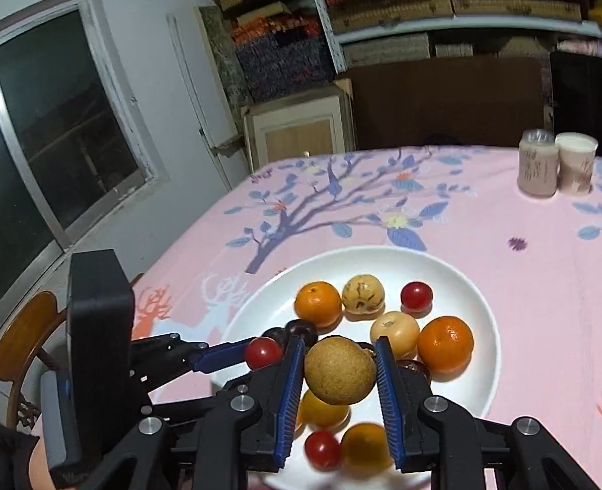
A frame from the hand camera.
which of the point at (576, 248) and the round brownish fruit located at (340, 370) does the camera see from farther away
Tell me briefly. The point at (576, 248) is the more distant one.
camera to the point at (497, 439) distance pls
Tell me briefly. 0.055 metres, roughly.
I want to know how far the point at (442, 173) is from the camera. Tell me briefly. Roughly 0.493 metres from the viewpoint.
